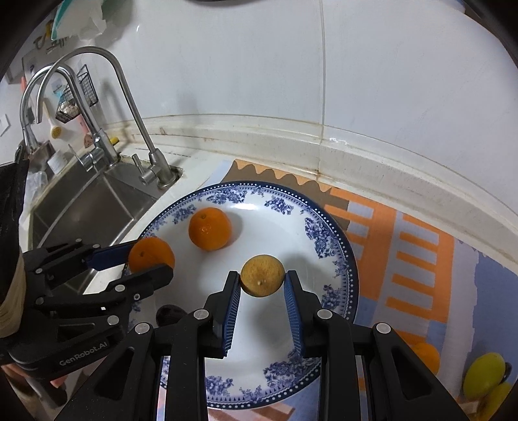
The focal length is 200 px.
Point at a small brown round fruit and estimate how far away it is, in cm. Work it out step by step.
Location: (263, 275)
Edge pixels: (240, 276), (284, 276)
Size in pixels = 284 - 240 = 44 px
True size: about 2.5 cm
Distance from the camera = focal length * true size / size in pixels = 200 * 2.5 / 44 = 11.4 cm
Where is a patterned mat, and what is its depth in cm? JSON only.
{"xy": [405, 243], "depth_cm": 16.1}
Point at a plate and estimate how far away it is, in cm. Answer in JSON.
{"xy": [330, 233], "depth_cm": 16.7}
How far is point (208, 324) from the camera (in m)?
0.072
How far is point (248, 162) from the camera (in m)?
0.254
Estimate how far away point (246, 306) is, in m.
0.146
